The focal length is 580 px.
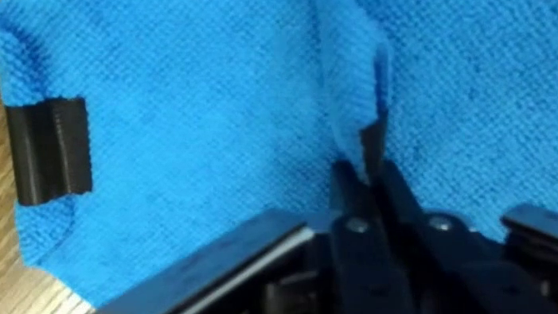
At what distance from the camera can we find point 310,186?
0.17 metres

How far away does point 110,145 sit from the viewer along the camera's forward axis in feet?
0.57

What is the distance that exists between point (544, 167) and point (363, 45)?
0.07m

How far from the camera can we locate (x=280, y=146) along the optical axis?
0.17 meters

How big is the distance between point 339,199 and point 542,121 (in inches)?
2.47

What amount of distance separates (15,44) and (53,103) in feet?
0.06

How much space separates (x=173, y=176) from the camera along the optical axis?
0.585ft

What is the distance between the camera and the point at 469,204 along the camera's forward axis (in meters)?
0.17

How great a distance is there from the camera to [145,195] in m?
0.18

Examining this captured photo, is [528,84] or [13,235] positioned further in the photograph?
[13,235]

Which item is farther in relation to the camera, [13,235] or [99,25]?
[13,235]

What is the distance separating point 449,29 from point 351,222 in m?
0.06

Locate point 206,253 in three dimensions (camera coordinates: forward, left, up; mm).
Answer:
(116, 14, -19)

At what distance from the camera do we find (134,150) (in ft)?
0.57

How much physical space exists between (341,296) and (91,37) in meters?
0.10

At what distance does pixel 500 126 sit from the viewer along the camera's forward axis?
164mm

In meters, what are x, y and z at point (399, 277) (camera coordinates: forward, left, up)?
(0.102, -0.021, -0.021)

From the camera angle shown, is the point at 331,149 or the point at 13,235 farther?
the point at 13,235

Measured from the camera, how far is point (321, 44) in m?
0.16

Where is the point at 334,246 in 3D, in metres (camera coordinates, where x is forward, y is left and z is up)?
(0.117, -0.011, -0.018)
